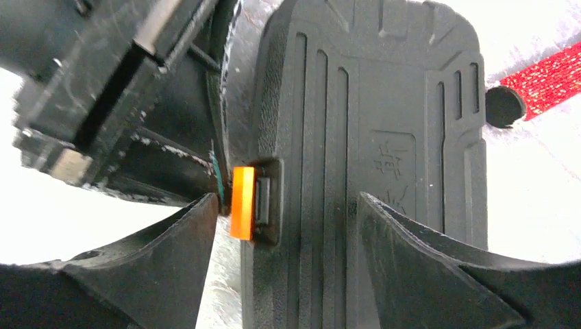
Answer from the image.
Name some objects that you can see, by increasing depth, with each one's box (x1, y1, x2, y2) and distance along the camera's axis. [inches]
- black plastic tool case: [242, 0, 487, 329]; 6.4 in
- red glittery tube: [500, 42, 581, 121]; 9.2 in

